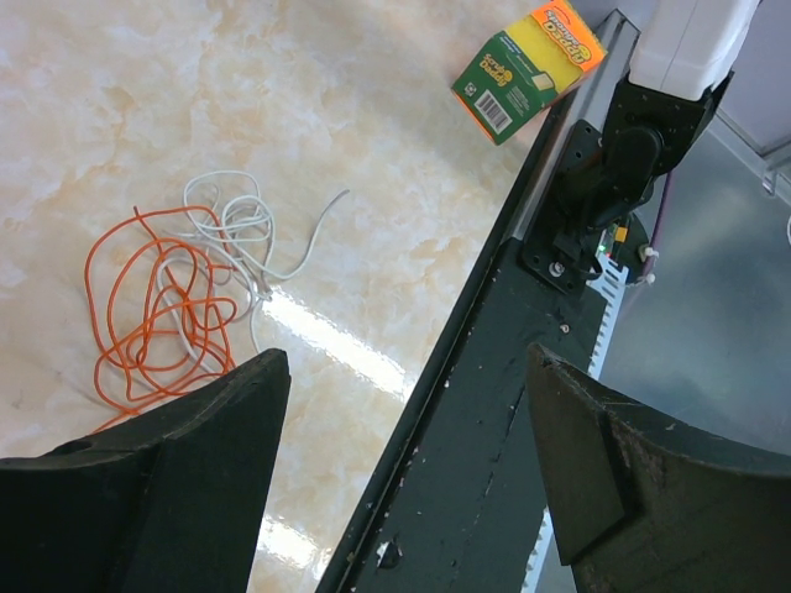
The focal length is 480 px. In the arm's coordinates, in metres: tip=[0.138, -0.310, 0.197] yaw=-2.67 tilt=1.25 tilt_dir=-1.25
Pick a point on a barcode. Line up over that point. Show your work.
Barcode: pixel (487, 105)
Going straight down, the gripper lands at: (290, 416)
Offset right in the image ~ 0.147 m
Offset up in the image ~ 0.274 m
Image right, in the arm's axes = (cos(yaw), sin(yaw)) = (cos(-2.67), sin(-2.67)) = (-0.891, -0.454)
Image up, in the arm's axes = (-sin(yaw), cos(yaw)) = (0.454, -0.891)
Move = offset right * image right + offset up * image up = 0.147 * (-0.891, -0.454) + 0.274 * (0.454, -0.891) = (-0.007, -0.311) m
Goal = tip + move = (0.138, -0.310) + (-0.007, -0.311) = (0.131, -0.621) m
Length of the move = sqrt((-0.007)**2 + (-0.311)**2) = 0.311 m
Already lined up (within 0.02 m)? 0.311 >= 0.02, so no
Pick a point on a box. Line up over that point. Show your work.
Box: pixel (539, 58)
Going straight down, the gripper lands at: (290, 416)
Offset right in the image ~ 0.170 m
Offset up in the image ~ 0.295 m
Image right, in the arm's axes = (cos(yaw), sin(yaw)) = (cos(-2.67), sin(-2.67)) = (-0.891, -0.454)
Image up, in the arm's axes = (-sin(yaw), cos(yaw)) = (0.454, -0.891)
Move = offset right * image right + offset up * image up = 0.170 * (-0.891, -0.454) + 0.295 * (0.454, -0.891) = (-0.018, -0.340) m
Goal = tip + move = (0.138, -0.310) + (-0.018, -0.340) = (0.120, -0.650) m
Length of the move = sqrt((-0.018)**2 + (-0.340)**2) = 0.340 m
Already lined up (within 0.02 m)? 0.340 >= 0.02, so no
